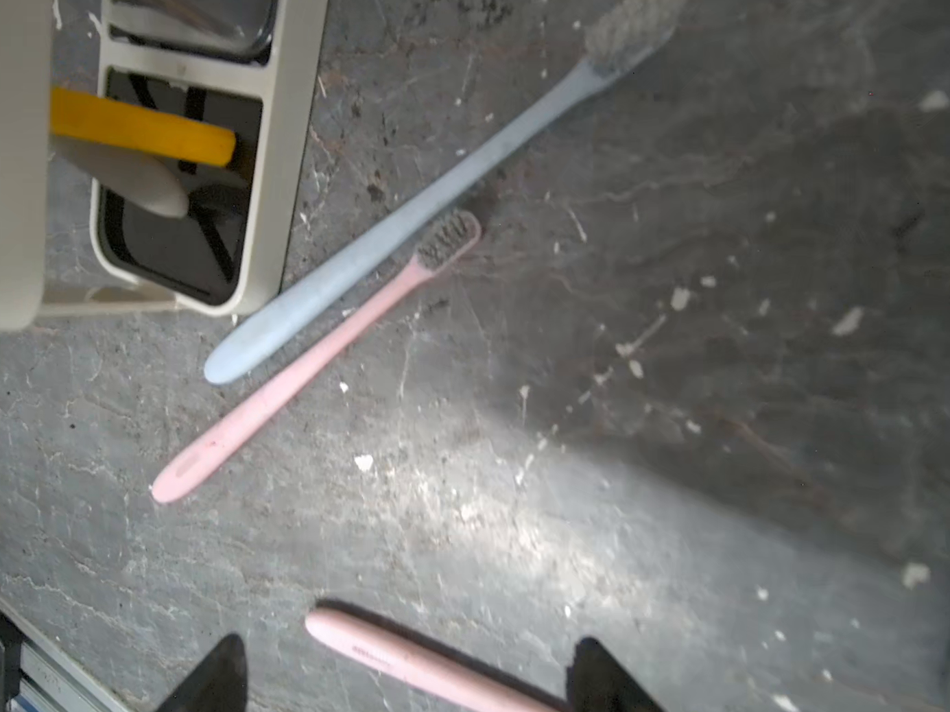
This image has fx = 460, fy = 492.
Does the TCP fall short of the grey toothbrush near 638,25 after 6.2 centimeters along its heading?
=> Yes.
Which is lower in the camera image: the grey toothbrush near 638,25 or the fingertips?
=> The fingertips.
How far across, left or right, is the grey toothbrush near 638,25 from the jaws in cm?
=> right: 6
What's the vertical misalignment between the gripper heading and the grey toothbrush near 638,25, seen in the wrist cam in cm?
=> up: 11
